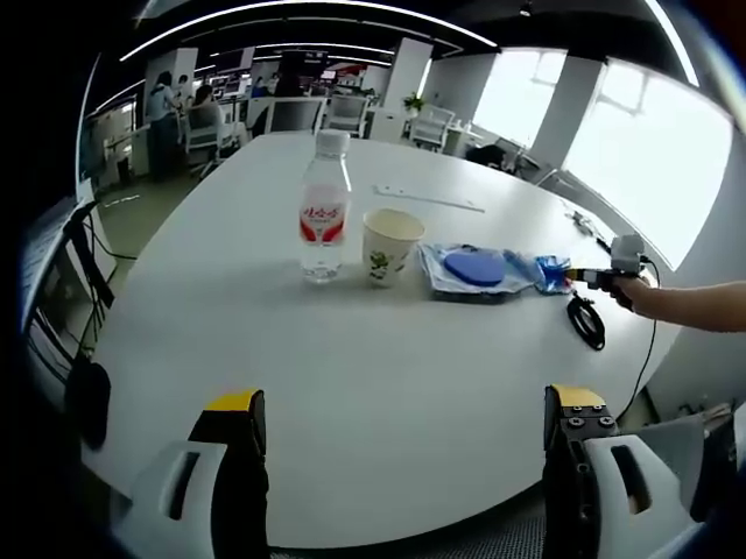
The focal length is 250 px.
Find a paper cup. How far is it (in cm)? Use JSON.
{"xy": [394, 243], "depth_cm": 26.3}
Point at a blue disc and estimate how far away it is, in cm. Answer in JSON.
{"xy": [478, 268], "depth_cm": 37.5}
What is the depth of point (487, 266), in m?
0.386
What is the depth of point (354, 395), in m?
0.207
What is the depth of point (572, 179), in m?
2.016
